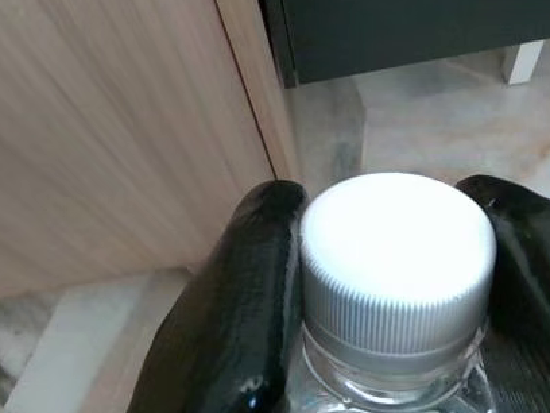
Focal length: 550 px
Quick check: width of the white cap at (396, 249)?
Roughly 2.4 centimetres.
